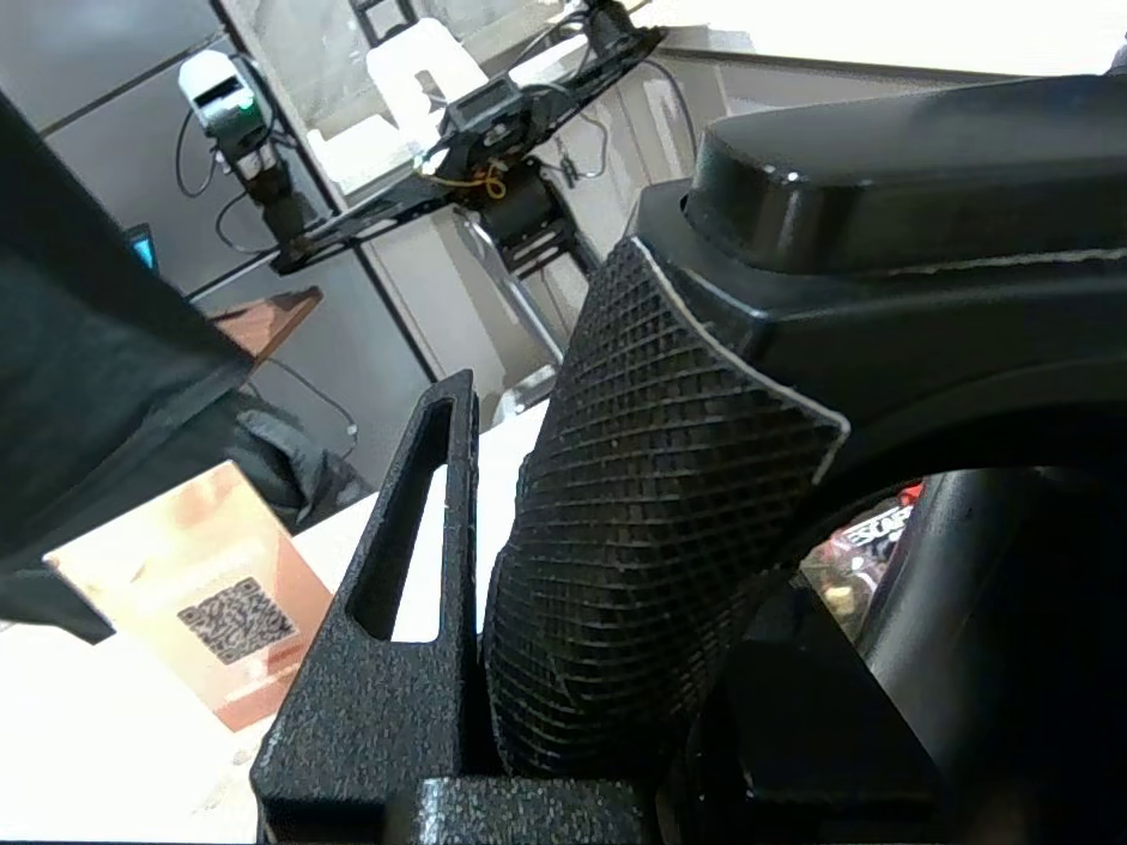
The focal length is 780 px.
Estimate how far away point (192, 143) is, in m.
1.37
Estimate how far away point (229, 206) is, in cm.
140.3
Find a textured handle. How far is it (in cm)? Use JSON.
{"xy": [674, 464], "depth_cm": 5.4}
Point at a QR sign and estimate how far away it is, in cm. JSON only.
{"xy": [238, 620], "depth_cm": 41.5}
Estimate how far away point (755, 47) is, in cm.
105.2
